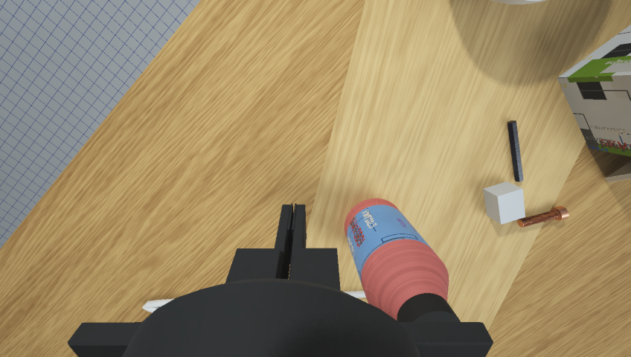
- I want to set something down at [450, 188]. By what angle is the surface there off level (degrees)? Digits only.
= 0
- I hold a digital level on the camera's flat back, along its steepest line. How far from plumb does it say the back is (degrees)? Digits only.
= 72
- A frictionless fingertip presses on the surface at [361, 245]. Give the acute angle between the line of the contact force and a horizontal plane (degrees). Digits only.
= 0
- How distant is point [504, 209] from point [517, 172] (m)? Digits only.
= 0.04
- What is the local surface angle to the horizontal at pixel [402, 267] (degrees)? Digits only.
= 59
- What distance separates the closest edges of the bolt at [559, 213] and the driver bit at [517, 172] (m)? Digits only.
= 0.04
